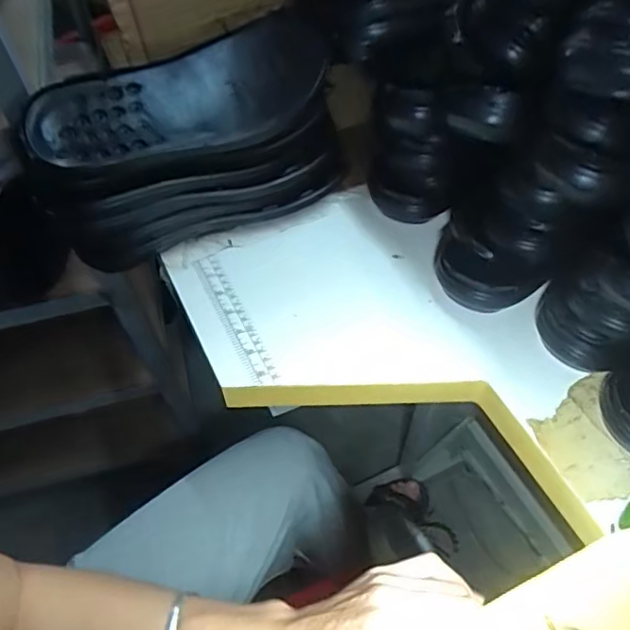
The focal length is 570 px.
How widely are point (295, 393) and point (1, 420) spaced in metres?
0.683

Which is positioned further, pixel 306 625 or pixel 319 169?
pixel 319 169

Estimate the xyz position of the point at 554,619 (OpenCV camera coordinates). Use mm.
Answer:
(55, 70, 127)

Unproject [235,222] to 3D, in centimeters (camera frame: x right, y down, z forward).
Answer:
(-8.4, -9.5, 59.9)

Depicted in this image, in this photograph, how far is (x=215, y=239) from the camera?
1.992 feet

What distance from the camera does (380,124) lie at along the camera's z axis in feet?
1.844

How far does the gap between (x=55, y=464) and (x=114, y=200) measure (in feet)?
2.758

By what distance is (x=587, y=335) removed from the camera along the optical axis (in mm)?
465

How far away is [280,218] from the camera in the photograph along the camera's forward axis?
0.613 m

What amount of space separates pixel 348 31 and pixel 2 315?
0.550 meters

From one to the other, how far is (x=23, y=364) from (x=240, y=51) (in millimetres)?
650

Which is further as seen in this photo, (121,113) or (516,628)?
(121,113)

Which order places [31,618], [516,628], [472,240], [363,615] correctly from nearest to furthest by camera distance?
[516,628]
[363,615]
[31,618]
[472,240]

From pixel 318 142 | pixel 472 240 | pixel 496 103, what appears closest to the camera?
pixel 496 103

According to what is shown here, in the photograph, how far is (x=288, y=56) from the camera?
1.802 ft

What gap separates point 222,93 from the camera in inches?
21.67

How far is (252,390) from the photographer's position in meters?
0.496

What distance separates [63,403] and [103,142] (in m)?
0.581

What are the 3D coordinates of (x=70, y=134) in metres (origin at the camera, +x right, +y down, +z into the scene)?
(-0.220, -0.160, 0.519)

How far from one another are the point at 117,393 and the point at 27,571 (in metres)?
0.596

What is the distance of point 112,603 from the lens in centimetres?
35.8

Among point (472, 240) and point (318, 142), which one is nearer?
point (472, 240)

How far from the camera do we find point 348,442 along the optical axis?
1.340 m
